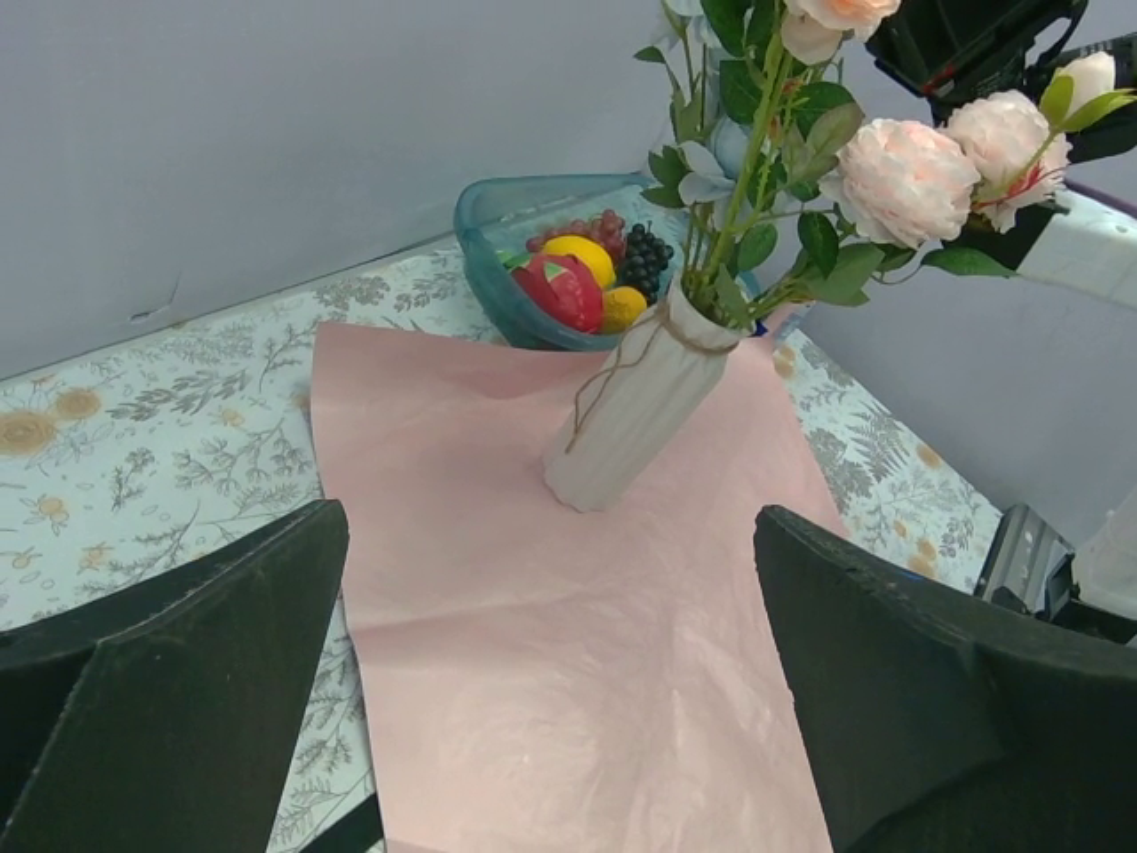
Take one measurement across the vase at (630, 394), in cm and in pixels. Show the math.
Actual size: about 8.2 cm
Edge pixels: (601, 370), (676, 433)
Size in pixels = sqrt((676 - 601)^2 + (433 - 370)^2) = 98 px
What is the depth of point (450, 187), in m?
0.768
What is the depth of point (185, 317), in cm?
61.3
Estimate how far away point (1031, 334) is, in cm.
86.6
